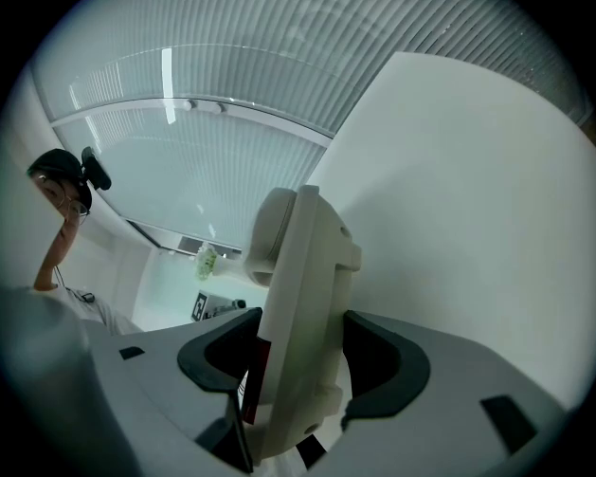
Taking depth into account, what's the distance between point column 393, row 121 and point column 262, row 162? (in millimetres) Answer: 408 mm
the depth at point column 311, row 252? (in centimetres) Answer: 8.5 cm
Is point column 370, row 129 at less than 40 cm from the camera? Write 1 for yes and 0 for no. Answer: 1
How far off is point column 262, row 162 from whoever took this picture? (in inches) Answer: 17.4 in
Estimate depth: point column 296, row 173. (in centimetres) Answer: 47.8 cm
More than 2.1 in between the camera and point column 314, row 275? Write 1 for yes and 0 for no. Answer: 1
